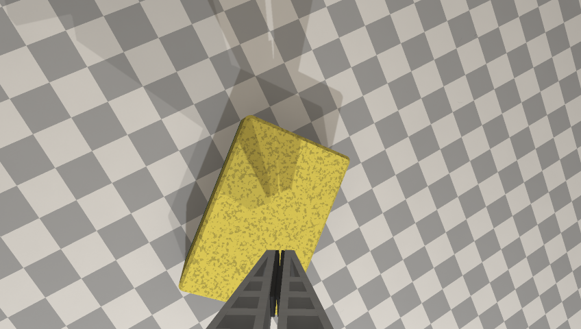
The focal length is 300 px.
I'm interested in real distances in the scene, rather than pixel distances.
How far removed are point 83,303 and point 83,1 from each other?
18.4cm

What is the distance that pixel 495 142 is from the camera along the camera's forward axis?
25.4cm

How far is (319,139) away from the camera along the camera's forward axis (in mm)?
216

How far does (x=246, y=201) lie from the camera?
0.560 ft

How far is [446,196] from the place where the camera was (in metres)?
0.25

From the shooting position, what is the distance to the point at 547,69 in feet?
0.85

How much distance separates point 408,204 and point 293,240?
111mm

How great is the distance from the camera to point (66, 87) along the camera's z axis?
0.17 meters

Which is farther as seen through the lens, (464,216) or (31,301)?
(464,216)

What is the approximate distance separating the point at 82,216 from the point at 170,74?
10.3cm

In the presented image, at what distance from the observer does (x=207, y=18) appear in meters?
0.19

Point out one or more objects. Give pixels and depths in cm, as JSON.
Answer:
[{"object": "sponge", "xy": [262, 206], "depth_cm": 17.3}]

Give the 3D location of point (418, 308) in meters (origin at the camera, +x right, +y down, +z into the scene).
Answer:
(0.108, 0.121, 0.251)

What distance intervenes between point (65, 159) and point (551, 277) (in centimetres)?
41.6

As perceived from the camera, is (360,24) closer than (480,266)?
Yes

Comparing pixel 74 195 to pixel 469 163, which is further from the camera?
pixel 469 163

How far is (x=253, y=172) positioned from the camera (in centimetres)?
17.0

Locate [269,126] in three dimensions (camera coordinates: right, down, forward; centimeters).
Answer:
(-1.2, -2.2, 17.0)
